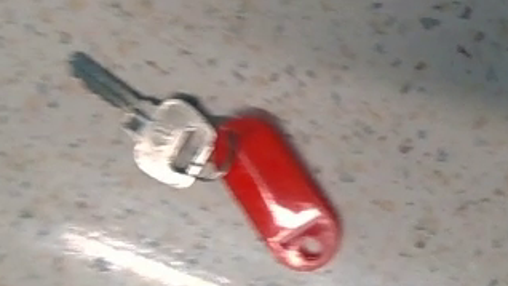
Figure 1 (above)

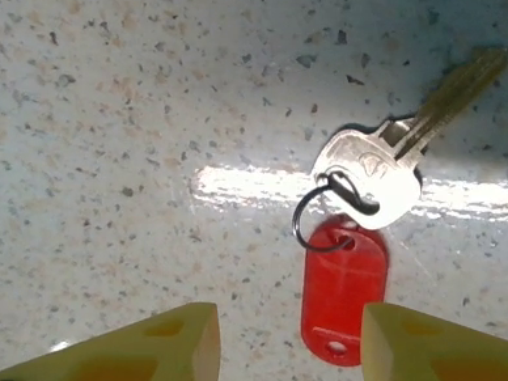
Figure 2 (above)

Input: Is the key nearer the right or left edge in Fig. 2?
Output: Right.
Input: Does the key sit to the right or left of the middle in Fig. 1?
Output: Left.
